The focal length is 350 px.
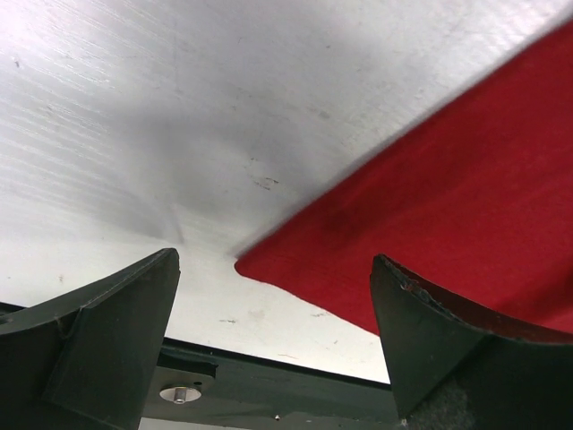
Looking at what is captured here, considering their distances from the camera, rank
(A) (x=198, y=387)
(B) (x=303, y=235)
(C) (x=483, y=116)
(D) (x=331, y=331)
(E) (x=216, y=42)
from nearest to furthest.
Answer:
(E) (x=216, y=42)
(C) (x=483, y=116)
(B) (x=303, y=235)
(D) (x=331, y=331)
(A) (x=198, y=387)

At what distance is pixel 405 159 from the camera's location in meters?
0.130

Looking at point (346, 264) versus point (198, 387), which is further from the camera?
point (198, 387)

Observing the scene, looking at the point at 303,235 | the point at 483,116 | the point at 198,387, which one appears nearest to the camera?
the point at 483,116

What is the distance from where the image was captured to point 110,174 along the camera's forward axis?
12.7 cm

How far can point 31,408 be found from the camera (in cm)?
6.8

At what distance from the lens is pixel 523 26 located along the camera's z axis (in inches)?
3.90

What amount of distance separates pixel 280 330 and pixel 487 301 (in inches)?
4.83

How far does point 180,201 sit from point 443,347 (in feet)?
0.339

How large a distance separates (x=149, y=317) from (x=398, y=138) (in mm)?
106

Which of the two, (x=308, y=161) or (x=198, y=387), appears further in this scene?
(x=198, y=387)

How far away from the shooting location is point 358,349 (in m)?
0.241

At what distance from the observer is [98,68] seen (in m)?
0.101

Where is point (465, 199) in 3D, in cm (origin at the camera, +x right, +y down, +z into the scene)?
(7.5, -0.8, 14.5)

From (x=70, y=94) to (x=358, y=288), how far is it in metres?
0.150

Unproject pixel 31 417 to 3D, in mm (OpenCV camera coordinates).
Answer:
(-50, 39, 69)

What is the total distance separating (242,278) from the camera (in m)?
0.176

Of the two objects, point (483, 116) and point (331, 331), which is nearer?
point (483, 116)

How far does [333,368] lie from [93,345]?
8.33 inches

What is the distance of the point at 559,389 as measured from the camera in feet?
0.163

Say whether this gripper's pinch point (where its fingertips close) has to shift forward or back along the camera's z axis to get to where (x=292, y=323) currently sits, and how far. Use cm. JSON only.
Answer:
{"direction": "forward", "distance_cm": 6.2}

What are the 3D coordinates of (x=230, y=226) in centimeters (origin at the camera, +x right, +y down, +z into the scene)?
(-2.3, 0.3, 14.9)

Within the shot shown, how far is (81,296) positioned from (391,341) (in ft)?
0.311

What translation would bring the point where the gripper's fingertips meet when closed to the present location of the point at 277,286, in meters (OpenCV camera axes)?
(0.002, 0.016, 0.027)

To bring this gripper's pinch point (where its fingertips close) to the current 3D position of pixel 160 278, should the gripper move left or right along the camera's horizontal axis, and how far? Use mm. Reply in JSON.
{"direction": "left", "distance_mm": 41}

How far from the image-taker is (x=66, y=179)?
12.7 centimetres

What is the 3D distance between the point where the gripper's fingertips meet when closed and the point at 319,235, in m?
0.023
